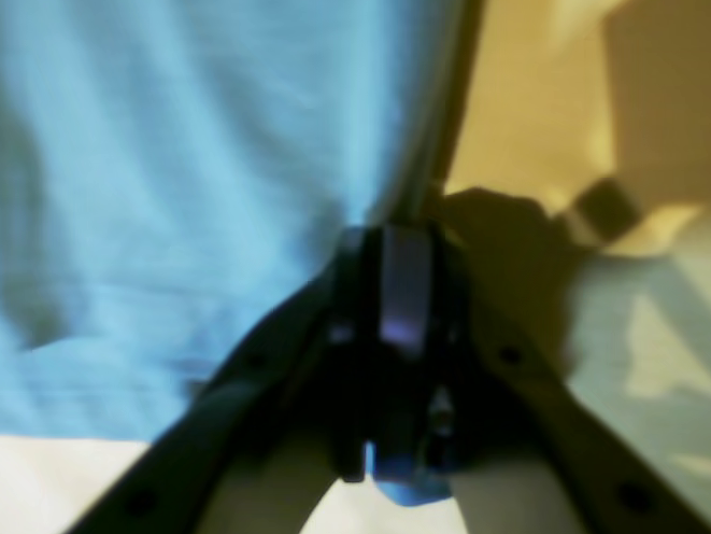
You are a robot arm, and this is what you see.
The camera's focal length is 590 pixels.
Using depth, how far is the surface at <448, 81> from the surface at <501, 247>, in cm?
Close to 3.5 cm.
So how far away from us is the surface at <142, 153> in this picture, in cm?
Around 14.1 cm.
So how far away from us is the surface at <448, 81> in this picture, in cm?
11.5 cm or so.
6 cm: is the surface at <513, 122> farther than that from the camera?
Yes
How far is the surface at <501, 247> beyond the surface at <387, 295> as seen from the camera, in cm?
The surface at <501, 247> is farther by 2.8 cm.
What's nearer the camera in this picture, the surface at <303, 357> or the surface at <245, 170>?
The surface at <303, 357> is in front.
